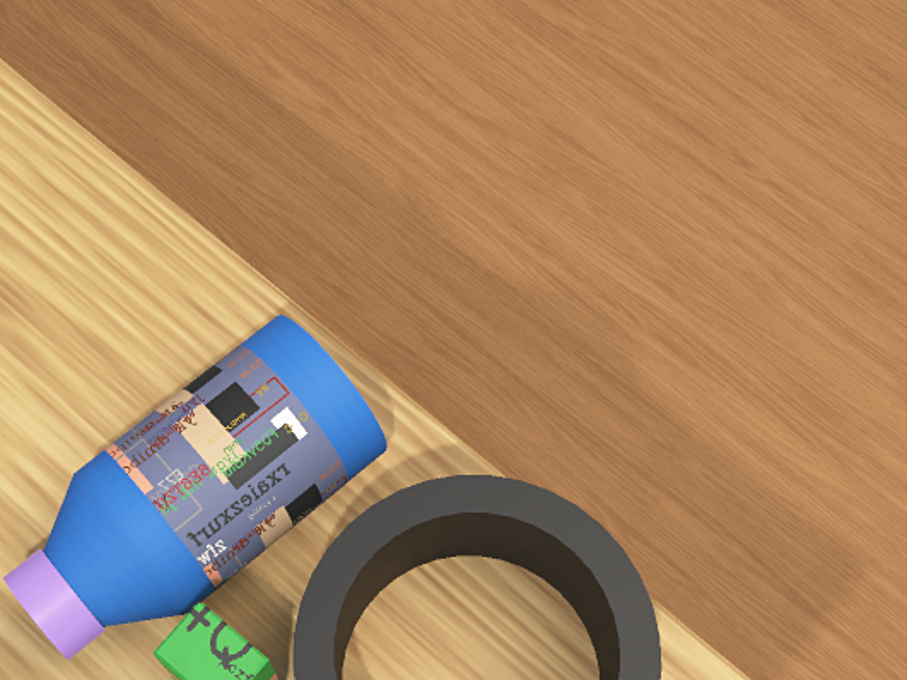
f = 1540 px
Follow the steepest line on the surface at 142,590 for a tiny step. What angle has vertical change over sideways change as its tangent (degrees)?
57°
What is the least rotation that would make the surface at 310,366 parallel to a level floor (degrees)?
1°
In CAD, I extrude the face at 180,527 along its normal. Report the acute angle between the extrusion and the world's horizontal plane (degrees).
61°
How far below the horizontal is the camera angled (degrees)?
68°
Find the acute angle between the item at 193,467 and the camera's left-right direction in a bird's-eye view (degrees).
41°
